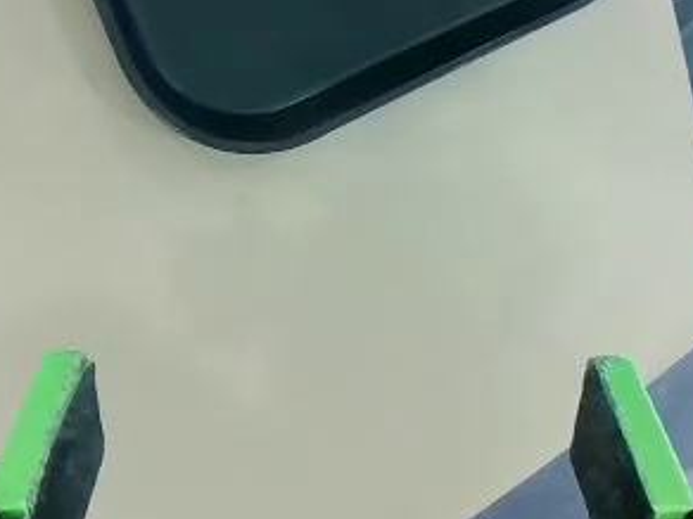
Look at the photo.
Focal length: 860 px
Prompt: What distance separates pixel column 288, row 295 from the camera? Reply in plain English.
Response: The estimated depth of pixel column 288, row 295 from the camera is 370 mm.

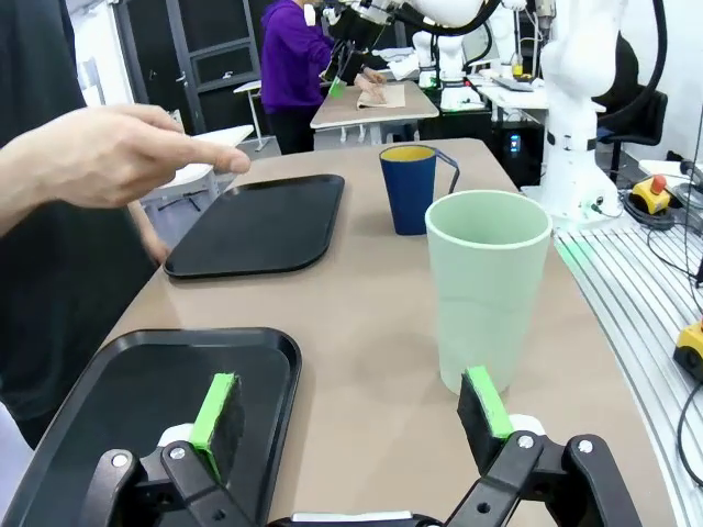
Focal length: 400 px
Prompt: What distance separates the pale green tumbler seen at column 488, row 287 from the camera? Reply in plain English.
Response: The estimated depth of the pale green tumbler seen at column 488, row 287 from the camera is 243 mm.

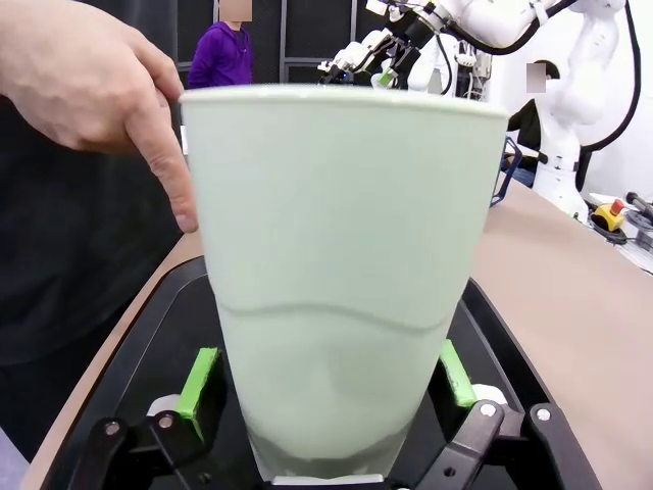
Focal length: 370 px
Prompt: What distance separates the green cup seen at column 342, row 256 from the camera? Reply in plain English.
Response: The estimated depth of the green cup seen at column 342, row 256 from the camera is 70 mm.

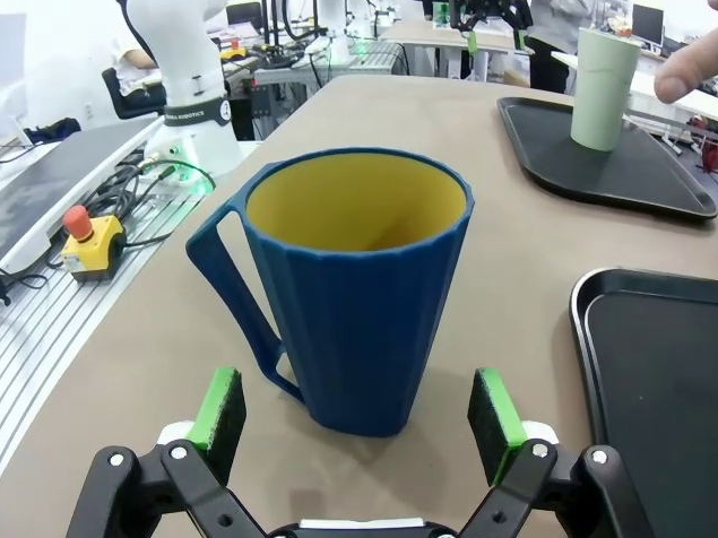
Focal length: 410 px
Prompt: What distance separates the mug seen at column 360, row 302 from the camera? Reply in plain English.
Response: The estimated depth of the mug seen at column 360, row 302 from the camera is 118 mm.

